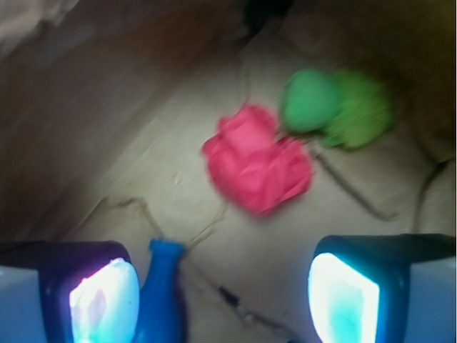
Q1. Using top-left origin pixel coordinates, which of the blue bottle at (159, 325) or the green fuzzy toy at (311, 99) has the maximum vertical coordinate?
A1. the blue bottle

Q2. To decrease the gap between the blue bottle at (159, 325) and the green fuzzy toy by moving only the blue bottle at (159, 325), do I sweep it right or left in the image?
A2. right

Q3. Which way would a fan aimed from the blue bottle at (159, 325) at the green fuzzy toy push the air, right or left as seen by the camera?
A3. right

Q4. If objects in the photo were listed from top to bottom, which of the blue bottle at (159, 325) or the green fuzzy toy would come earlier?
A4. the green fuzzy toy

